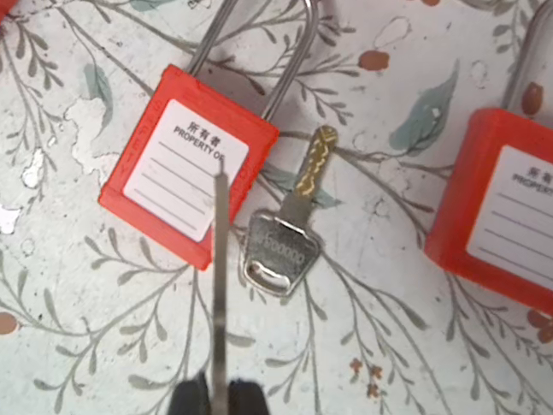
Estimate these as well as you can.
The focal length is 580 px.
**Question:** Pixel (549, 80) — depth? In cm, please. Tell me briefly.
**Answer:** Estimated at 18.3cm.

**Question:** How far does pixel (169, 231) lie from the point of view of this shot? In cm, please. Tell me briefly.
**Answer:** That's 17.0cm.

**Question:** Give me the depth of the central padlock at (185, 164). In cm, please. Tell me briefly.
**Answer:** Maybe 16.8cm.

